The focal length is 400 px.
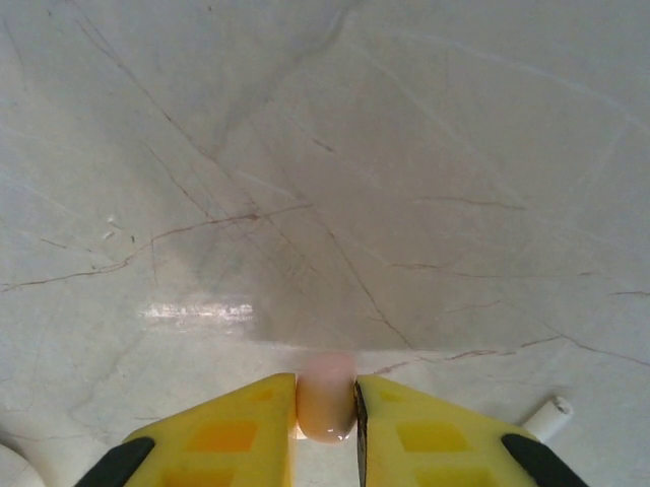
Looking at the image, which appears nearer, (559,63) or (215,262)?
(559,63)

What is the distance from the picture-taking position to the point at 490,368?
0.105 metres

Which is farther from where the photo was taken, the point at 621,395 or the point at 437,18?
the point at 621,395

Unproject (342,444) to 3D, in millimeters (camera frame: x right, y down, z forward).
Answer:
(7, 59, 117)

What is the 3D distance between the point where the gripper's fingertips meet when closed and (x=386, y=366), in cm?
2.1

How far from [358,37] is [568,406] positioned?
0.350 feet

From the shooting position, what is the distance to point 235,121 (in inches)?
3.43

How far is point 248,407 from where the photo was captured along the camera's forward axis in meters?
0.074

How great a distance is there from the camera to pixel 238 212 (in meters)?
0.094

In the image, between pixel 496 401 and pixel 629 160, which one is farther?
pixel 496 401

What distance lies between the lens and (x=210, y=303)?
103mm

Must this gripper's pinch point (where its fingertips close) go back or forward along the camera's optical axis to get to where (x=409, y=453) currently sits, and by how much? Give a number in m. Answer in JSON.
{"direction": "back", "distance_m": 0.033}

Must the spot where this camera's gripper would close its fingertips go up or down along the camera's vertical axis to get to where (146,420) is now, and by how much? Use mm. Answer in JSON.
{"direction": "down", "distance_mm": 18}

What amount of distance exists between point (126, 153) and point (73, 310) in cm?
4.8

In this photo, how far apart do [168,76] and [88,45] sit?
18 millimetres

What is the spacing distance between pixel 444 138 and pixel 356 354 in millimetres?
58

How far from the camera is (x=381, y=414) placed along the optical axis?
0.071 meters

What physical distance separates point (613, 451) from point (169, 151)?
0.470 feet

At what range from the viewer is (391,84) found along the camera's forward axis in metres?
0.082

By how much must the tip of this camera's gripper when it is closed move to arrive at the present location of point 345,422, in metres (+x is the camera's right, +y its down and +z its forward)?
(0.004, 0.006, 0.000)

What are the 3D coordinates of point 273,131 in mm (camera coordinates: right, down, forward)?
(-10, -25, 87)

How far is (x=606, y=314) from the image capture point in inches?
3.83

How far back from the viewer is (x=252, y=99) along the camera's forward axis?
85mm

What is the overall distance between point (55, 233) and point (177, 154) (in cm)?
3.9

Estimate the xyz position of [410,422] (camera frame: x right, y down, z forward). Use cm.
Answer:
(1.6, 3.1, 6.9)
